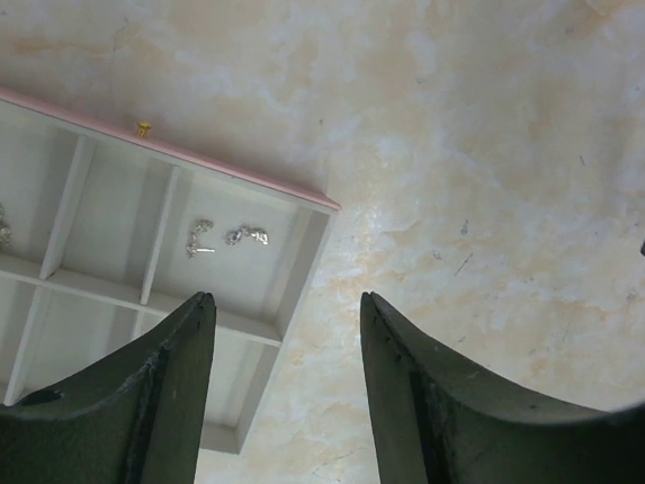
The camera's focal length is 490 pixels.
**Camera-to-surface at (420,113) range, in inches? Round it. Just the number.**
12

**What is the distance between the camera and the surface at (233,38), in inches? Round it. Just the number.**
10

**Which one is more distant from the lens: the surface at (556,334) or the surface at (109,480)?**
surface at (556,334)

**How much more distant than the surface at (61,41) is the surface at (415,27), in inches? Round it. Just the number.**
2

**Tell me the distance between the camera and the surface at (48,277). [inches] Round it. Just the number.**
9

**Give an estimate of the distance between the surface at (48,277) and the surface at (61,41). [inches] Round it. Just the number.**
5

